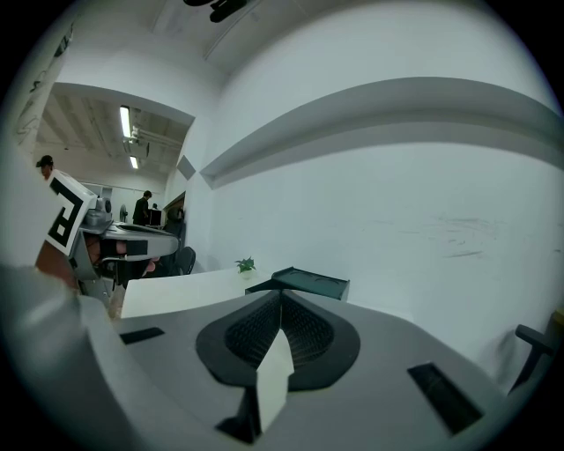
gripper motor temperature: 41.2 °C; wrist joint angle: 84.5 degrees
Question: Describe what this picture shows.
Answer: A fisheye view from a gripper camera shows a grey surface with a black ridged piece on it, a white wall, a small green plant on a white surface, and people in a room in the background.

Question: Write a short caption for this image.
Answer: Wide-angle gripper view of a white-walled workspace

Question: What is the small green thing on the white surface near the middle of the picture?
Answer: A small plant

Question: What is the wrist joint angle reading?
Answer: 84.5 degrees

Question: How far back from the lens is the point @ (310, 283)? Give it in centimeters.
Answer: It's roughly 42.1 cm from the lens.

